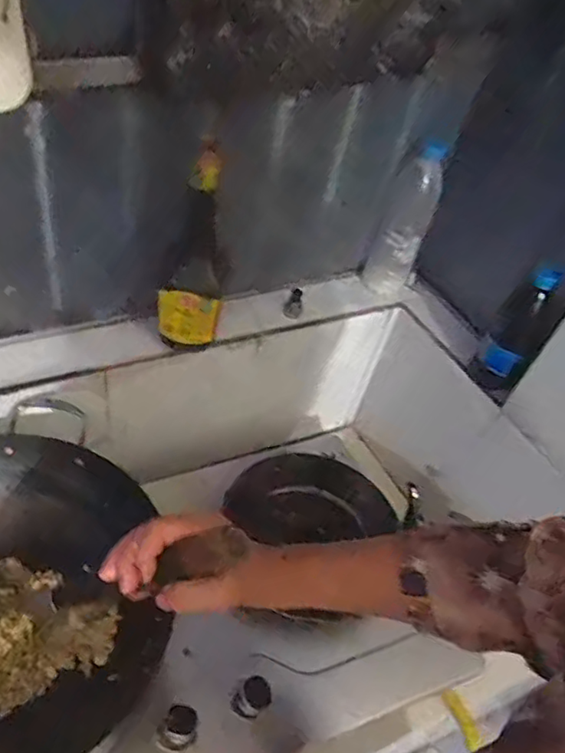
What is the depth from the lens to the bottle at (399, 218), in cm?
85.0
